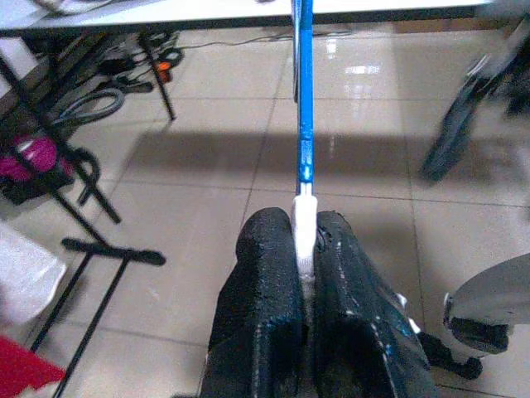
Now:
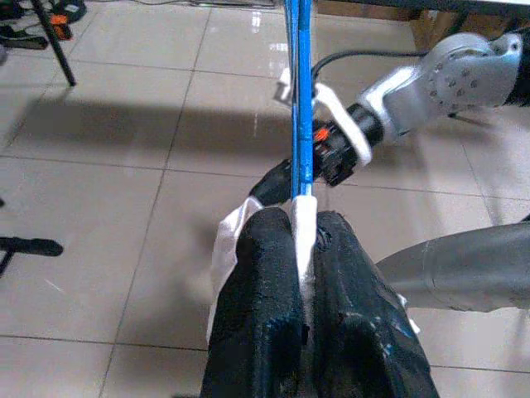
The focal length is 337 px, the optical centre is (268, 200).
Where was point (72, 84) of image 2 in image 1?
[173, 118]
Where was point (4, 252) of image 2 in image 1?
[121, 261]
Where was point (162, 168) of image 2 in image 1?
[249, 188]
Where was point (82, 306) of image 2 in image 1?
[180, 311]
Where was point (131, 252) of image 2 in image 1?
[222, 264]
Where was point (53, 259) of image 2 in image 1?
[157, 268]
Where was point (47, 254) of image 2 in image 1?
[153, 263]
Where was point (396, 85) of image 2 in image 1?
moved
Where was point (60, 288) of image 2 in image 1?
[162, 293]
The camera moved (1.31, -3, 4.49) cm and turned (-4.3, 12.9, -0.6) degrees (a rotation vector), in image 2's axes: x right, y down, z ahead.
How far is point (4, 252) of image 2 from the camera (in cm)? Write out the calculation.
In image 1: (121, 261)
Lens distortion: small
With the camera's turn undone = (121, 261) rotated by (4.3, -12.9, 0.6) degrees = (21, 240)
Shift in x = 21 - 4 = 17 px
Pixels from centre = 21 - 268 = -247 px
Depth = (focal length * move right - pixels from centre * move ahead) / shift = (337 * 1.31 - (-247) * 4.49) / 17 = (441.47 - (-1109.03)) / 17 = 1550.5 / 17 = 91.2 cm
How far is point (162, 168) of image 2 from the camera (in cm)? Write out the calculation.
In image 1: (249, 188)
Lens distortion: small
With the camera's turn undone = (249, 188) rotated by (4.3, -12.9, 0.6) degrees = (170, 161)
Shift in x = 170 - 162 = 8 px, too small to triangulate
Estimated depth ≈ 114.7 cm
